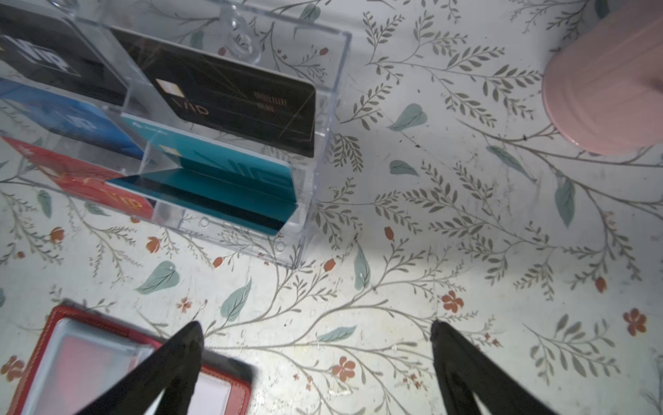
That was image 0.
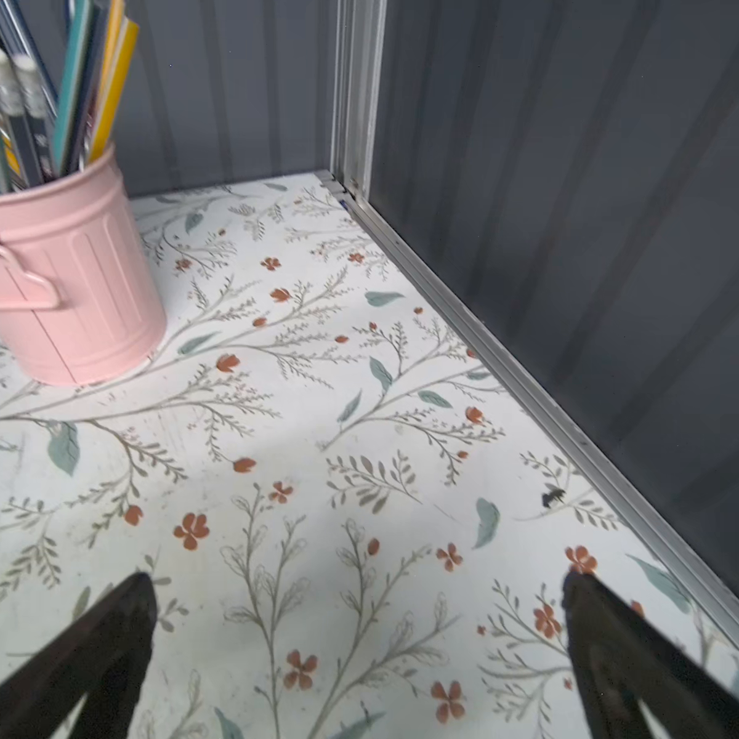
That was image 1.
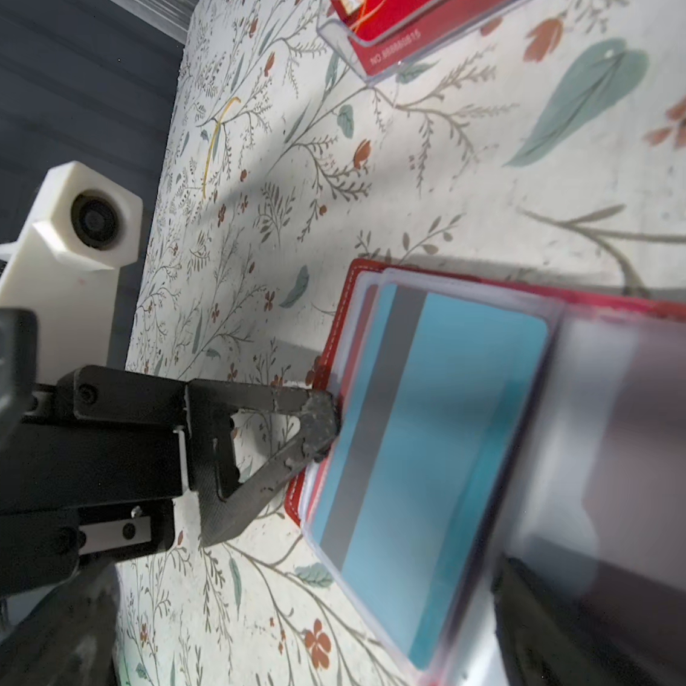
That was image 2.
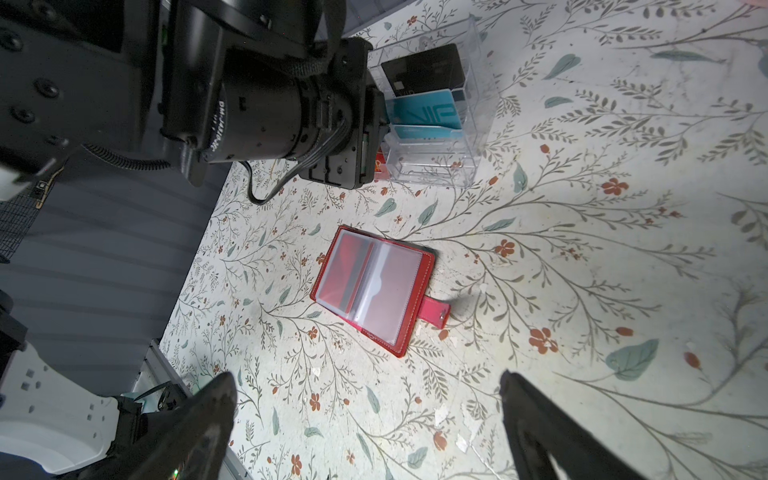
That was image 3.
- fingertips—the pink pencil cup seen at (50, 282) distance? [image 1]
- 0.203 m.
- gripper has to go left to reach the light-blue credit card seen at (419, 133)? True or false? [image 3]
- False.
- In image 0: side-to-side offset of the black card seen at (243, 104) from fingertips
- 0.033 m to the left.
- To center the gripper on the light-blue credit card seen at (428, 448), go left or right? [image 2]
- Right.
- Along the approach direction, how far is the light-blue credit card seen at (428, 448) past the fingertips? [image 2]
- 0.026 m.
